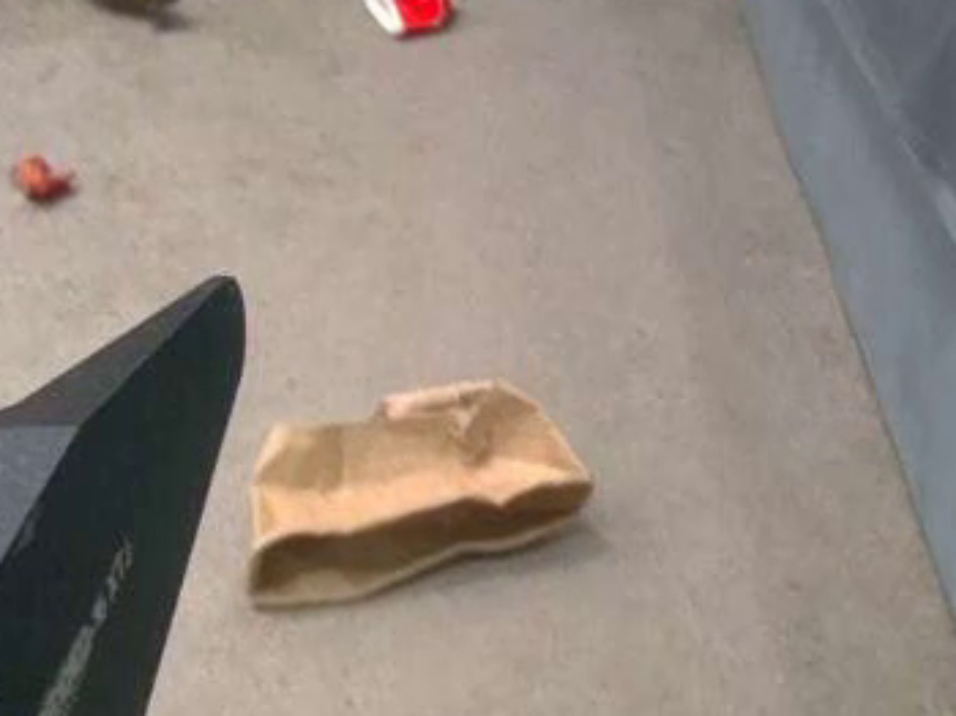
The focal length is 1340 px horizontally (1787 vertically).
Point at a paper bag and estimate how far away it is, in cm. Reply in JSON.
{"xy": [411, 485], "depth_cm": 84.2}
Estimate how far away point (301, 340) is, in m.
1.014
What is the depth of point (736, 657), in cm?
80.9
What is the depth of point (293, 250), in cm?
110.8
